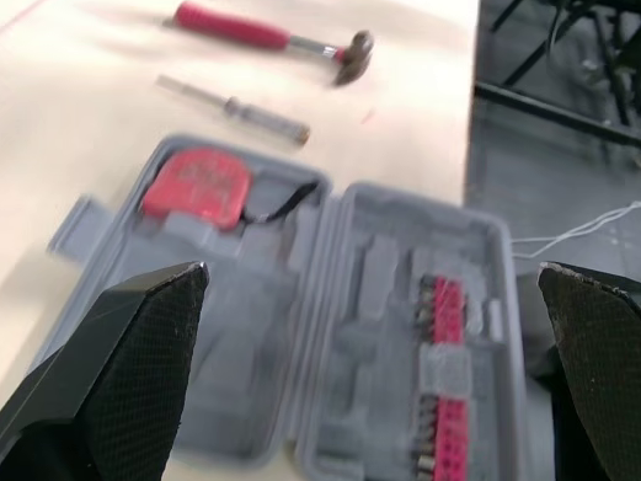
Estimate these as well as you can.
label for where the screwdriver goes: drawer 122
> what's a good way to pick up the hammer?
grip it firmly by the handle
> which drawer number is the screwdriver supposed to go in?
it should go in drawer 122.
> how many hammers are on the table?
just one
> depth from camera for point column 306, row 429
229 mm
> Tell me which of point column 1, row 342 and the hammer located at column 257, row 33 sits nearer to the lens.
point column 1, row 342
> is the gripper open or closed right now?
the gripper is open, with its two fingers spread wide apart.
